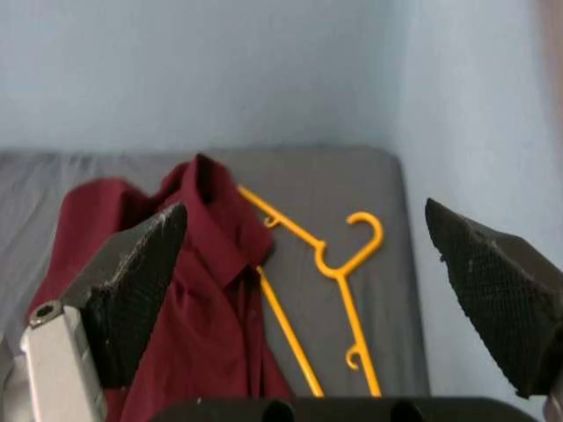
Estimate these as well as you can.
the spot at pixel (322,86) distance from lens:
0.542 m
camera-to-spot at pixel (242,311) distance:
0.399 m
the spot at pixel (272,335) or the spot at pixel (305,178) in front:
The spot at pixel (272,335)
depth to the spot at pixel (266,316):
0.406 m
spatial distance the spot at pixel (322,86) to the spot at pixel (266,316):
0.337 m
